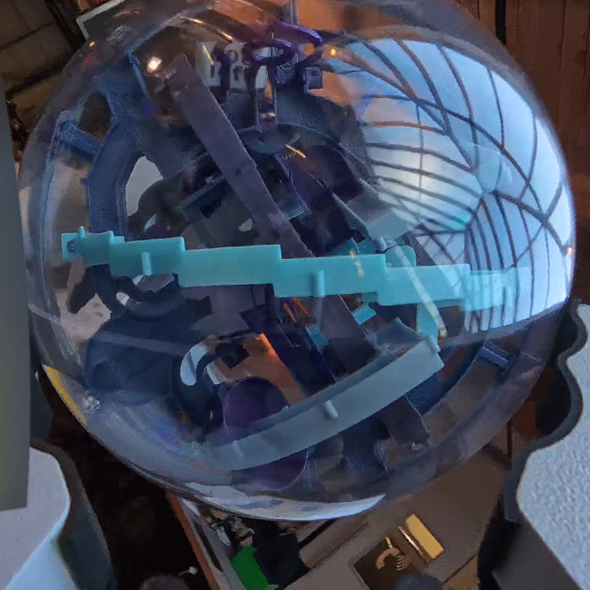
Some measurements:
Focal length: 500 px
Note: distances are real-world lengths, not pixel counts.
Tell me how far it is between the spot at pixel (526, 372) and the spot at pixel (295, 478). 58 mm
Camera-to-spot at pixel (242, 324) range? 103 mm
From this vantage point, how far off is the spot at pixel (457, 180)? 101 mm
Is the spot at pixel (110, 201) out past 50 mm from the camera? yes
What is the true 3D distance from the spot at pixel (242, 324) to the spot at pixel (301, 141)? 40 mm
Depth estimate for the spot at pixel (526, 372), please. 112 mm
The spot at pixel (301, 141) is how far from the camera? 104 mm
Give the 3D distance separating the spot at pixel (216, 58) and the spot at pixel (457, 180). 57 mm
